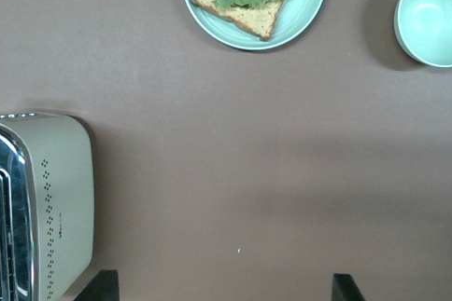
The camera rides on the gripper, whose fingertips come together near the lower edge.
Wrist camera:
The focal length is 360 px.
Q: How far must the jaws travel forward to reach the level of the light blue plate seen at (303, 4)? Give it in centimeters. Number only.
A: 35.8
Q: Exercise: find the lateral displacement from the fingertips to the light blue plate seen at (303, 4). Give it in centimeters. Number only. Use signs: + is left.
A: -8.5
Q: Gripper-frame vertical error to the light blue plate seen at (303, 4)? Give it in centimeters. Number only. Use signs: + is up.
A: 24.4
